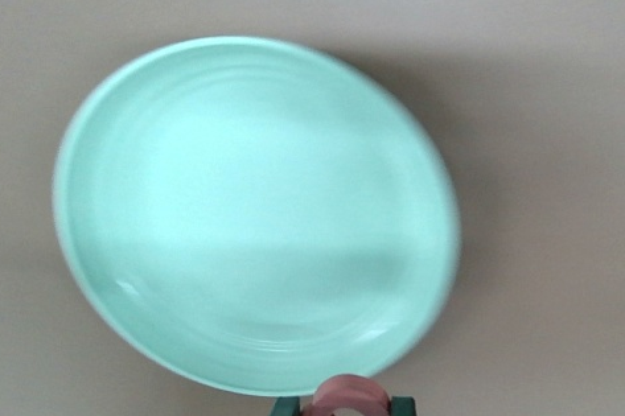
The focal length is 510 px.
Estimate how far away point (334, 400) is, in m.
0.157
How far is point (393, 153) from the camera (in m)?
0.252
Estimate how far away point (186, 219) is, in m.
0.275
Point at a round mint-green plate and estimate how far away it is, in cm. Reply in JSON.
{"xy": [255, 206], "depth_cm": 27.1}
